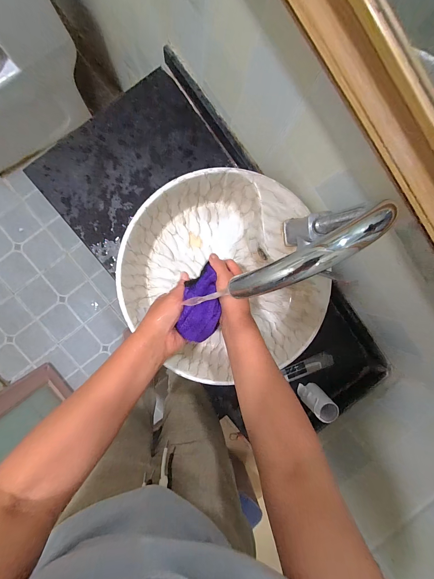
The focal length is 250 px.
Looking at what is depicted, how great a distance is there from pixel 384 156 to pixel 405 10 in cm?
186.0

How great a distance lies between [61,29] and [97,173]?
21.91 inches

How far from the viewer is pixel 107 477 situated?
1.333ft

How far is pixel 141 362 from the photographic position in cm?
32.8

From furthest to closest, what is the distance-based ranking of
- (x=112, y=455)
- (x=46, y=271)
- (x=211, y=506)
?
(x=46, y=271) → (x=112, y=455) → (x=211, y=506)

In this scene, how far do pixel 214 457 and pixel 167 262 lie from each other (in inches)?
16.07

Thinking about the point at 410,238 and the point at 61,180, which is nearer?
the point at 410,238

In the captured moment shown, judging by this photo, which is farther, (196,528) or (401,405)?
(401,405)

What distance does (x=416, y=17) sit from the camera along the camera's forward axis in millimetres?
1264

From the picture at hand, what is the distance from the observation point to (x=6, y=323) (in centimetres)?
114.6

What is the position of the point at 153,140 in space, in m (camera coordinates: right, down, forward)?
(-0.143, -0.338, 0.567)

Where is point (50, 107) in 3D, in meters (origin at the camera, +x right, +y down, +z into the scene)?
(-0.597, -0.652, 0.895)

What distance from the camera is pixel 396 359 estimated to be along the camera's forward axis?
559 millimetres

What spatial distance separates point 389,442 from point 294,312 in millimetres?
316

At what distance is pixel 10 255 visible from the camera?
112.6 cm

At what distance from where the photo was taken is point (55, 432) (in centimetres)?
25.7

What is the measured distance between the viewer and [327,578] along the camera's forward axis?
0.624ft

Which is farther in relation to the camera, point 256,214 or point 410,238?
point 256,214

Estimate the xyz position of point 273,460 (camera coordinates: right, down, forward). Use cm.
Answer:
(6.5, 19.7, 28.7)

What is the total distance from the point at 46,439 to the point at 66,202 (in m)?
0.493

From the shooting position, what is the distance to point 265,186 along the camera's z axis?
1.481 ft

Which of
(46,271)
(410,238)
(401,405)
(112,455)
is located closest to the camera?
(410,238)

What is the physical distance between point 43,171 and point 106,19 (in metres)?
0.568
